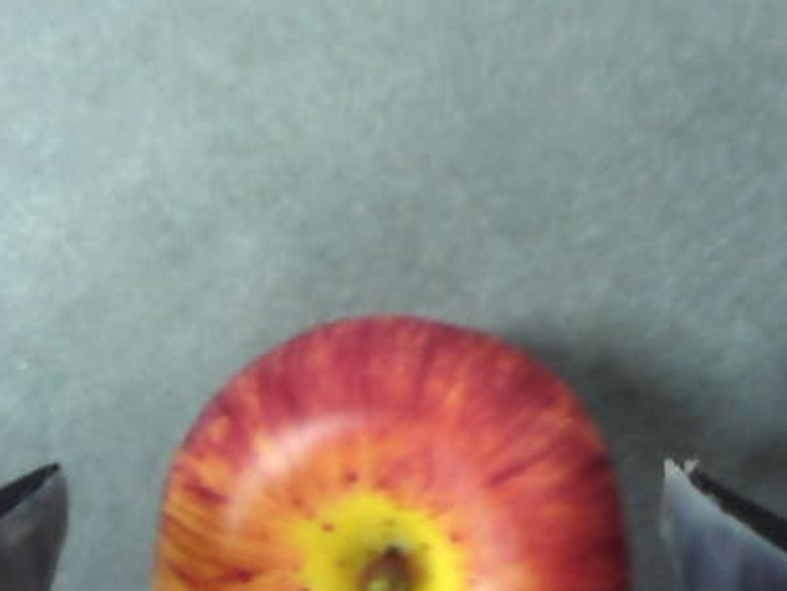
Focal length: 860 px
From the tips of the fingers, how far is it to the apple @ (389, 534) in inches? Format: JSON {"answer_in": 0.7}
